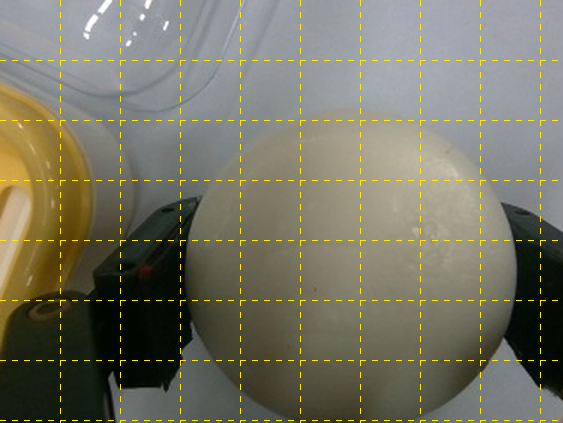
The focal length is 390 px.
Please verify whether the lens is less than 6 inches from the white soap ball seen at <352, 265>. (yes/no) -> Yes
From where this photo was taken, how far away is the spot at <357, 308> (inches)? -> Around 2.6 inches
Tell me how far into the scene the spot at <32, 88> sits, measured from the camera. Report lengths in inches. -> Around 4.4 inches
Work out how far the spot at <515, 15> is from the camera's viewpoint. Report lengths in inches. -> Around 3.8 inches
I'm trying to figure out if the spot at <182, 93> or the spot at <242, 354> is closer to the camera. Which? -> The spot at <242, 354>
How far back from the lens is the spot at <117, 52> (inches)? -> Around 4.3 inches
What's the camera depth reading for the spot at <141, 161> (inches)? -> Around 4.5 inches
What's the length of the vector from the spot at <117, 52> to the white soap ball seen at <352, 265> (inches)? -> Around 3.6 inches
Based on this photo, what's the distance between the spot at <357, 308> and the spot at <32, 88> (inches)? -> Around 4.2 inches
